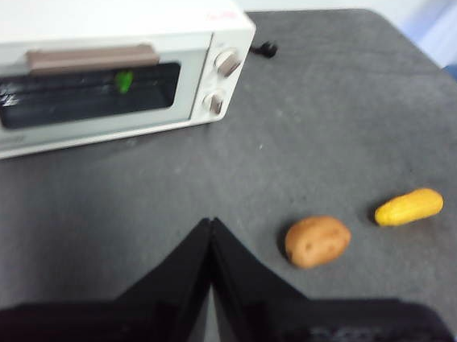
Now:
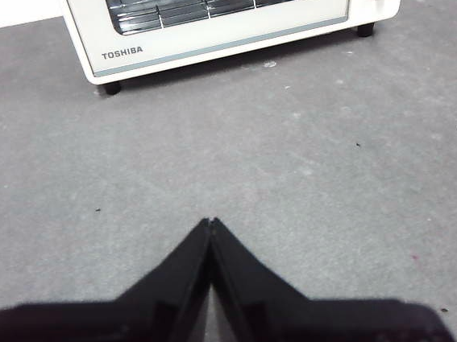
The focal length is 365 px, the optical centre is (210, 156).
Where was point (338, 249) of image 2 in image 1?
hidden
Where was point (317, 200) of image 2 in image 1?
hidden
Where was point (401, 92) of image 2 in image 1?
[212, 188]
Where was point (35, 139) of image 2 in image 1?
out of view
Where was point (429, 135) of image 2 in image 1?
hidden
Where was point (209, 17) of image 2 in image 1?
[85, 118]
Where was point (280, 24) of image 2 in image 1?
[140, 122]
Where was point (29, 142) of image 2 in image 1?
out of view
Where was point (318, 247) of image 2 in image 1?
hidden
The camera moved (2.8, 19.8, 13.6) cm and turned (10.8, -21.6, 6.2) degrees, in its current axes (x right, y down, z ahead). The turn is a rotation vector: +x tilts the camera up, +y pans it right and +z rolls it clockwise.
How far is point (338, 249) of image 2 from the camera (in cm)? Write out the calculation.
In image 1: hidden, so can't triangulate
Depth ≈ 23.4 cm
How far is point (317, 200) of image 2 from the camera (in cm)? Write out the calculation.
In image 1: hidden, so can't triangulate
Depth ≈ 26.6 cm
